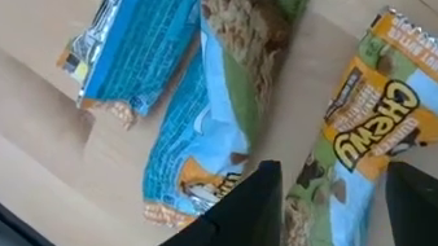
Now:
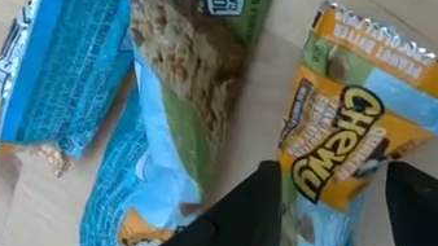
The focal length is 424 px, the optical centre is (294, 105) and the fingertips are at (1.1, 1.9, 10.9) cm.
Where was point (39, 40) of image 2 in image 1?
[124, 14]
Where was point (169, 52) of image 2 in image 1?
[230, 24]
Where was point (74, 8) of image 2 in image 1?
out of view
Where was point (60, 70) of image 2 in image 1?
[137, 39]
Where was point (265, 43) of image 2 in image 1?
[306, 20]
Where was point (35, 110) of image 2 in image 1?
[115, 72]
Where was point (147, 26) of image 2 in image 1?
[214, 3]
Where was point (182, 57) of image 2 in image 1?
[240, 29]
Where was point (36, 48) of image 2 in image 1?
[122, 20]
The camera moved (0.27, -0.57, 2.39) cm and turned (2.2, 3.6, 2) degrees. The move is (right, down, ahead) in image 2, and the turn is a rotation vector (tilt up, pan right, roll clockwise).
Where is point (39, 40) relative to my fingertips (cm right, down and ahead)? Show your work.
In image 1: (124, 14)
Lens distortion: small
Corrected for the turn = (124, 14) rotated by (-2.2, -3.6, -2) degrees = (91, 35)
Shift in x = 91 − 39 = 52 px
Pixels from centre = 91 − 294 = -203 px
Depth = (focal length × move right − pixels from centre × move ahead) / shift = (424 × 0.27 − (-203) × 2.39) / 52 = (114.48 − (-485.17)) / 52 = 599.65 / 52 = 11.5 cm
Right of the camera = (x − centre x) × depth / focal length = (39 − 294) × 11.5 / 424 = -6.9 cm
Down from the camera = (y − centre y) × depth / focal length = (40 − 105) × 11.5 / 424 = -1.8 cm
From the fingertips = (right, down, depth) − fingertips = (-6.9, -1.8, 11.5) − (1.1, 1.9, 10.9) = (-8.0, -3.7, 0.6) cm
If I closed now, would that point be between the fingertips? no
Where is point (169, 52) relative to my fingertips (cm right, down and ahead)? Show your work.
In image 1: (230, 24)
Lens distortion: small
Corrected for the turn = (230, 24) rotated by (-2.2, -3.6, -2) degrees = (200, 43)
Shift in x = 200 − 169 = 31 px
Pixels from centre = 200 − 294 = -94 px
Depth = (focal length × move right − pixels from centre × move ahead) / shift = (424 × 0.27 − (-94) × 2.39) / 31 = (114.48 − (-224.66)) / 31 = 339.14 / 31 = 10.9 cm
Right of the camera = (x − centre x) × depth / focal length = (169 − 294) × 10.9 / 424 = -3.2 cm
Down from the camera = (y − centre y) × depth / focal length = (52 − 105) × 10.9 / 424 = -1.4 cm
From the fingertips = (right, down, depth) − fingertips = (-3.2, -1.4, 10.9) − (1.1, 1.9, 10.9) = (-4.3, -3.3, 0.0) cm
If I closed now, would that point be between the fingertips? no
